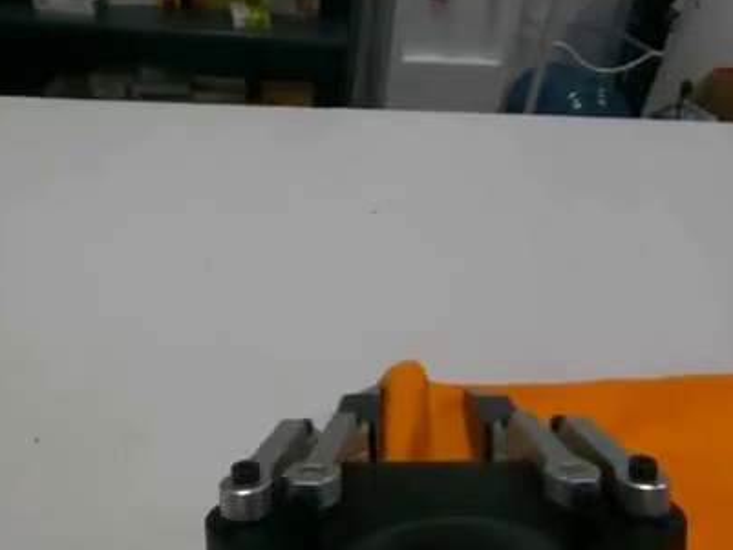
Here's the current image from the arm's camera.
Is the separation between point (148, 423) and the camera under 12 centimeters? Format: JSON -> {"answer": false}
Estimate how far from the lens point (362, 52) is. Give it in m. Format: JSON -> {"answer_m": 1.522}
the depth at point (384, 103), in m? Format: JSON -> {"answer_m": 1.449}
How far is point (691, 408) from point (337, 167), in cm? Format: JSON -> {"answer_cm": 22.4}
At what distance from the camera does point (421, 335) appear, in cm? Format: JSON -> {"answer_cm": 25.9}
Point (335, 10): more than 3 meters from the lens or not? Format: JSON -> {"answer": false}
